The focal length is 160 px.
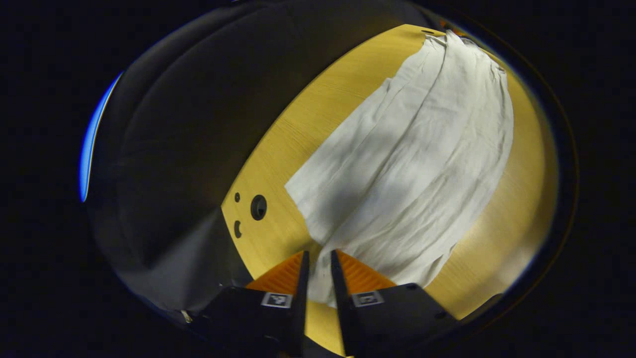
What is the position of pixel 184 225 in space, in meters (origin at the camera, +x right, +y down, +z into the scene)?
(-0.307, 0.113, 0.259)

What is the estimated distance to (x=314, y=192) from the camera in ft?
0.711

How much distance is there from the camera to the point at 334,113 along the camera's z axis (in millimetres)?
239

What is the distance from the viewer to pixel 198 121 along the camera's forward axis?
0.163 metres

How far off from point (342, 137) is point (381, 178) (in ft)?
0.290

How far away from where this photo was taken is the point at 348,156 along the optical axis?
200 millimetres

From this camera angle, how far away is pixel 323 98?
0.260 m

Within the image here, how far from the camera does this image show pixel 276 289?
0.073 metres

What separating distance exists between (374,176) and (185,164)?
0.279 meters

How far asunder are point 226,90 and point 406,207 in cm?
28.2

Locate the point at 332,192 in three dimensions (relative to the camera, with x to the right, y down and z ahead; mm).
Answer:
(19, 13, 201)

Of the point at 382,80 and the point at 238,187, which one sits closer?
the point at 382,80

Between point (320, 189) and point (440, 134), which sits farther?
point (320, 189)

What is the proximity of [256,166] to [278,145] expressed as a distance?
0.227ft

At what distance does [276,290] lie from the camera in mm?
71

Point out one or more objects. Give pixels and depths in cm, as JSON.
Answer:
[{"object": "trousers", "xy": [412, 164], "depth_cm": 14.9}]

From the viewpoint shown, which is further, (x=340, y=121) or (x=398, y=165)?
(x=340, y=121)

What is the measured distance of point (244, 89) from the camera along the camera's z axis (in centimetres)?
18.1
